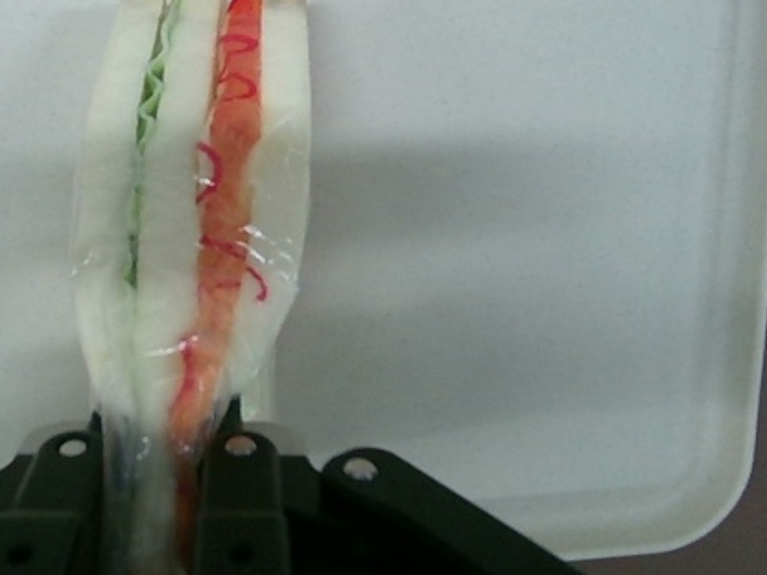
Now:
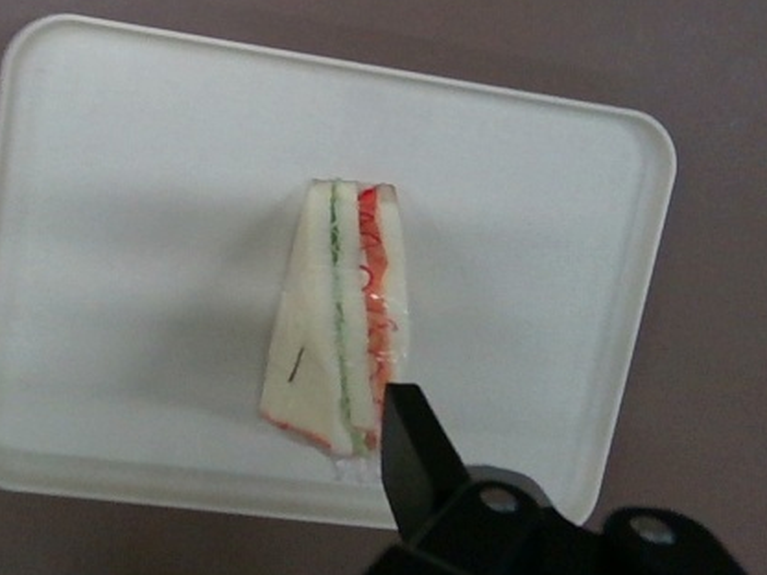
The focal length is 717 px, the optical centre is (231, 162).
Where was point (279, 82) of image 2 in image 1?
out of view
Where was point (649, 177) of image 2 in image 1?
out of view
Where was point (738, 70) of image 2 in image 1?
out of view
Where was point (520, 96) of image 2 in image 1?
out of view
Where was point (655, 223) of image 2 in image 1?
out of view
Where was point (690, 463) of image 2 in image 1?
out of view
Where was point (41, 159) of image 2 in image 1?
out of view
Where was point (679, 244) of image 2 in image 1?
out of view
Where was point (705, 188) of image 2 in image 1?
out of view
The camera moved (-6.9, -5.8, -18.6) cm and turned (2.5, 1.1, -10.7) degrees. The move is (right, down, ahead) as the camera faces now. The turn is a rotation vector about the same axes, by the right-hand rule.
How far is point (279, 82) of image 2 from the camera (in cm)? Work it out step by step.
In image 1: out of view, so can't triangulate
Estimated depth ≈ 39.1 cm
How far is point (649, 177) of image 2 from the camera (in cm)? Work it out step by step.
In image 1: out of view, so can't triangulate
Estimated depth ≈ 41.4 cm
